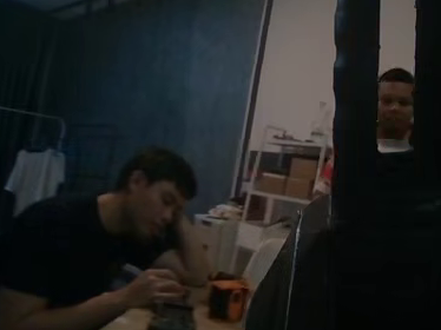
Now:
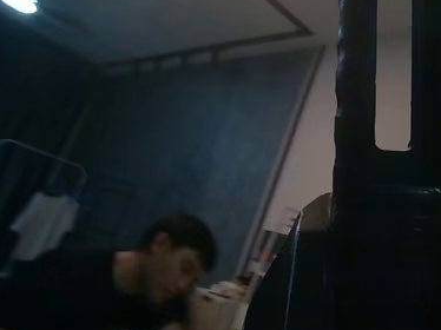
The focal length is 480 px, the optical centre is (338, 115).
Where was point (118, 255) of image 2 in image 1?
[100, 198]
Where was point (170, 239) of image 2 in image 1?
[145, 176]
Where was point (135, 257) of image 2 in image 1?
[115, 198]
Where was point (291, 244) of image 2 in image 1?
on the gripper
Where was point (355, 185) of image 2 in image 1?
on the gripper
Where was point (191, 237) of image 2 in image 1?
[167, 171]
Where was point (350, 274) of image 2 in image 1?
on the gripper
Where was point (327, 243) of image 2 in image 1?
on the gripper
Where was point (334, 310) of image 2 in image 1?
on the gripper
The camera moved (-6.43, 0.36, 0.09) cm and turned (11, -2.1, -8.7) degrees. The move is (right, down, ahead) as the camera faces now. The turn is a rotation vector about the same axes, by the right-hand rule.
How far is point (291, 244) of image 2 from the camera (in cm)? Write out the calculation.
Match in image 1: it moves with the camera, so can't triangulate
Estimated depth ≈ 7.9 cm
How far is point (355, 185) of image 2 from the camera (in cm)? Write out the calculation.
Match in image 1: it moves with the camera, so can't triangulate
Estimated depth ≈ 8.0 cm
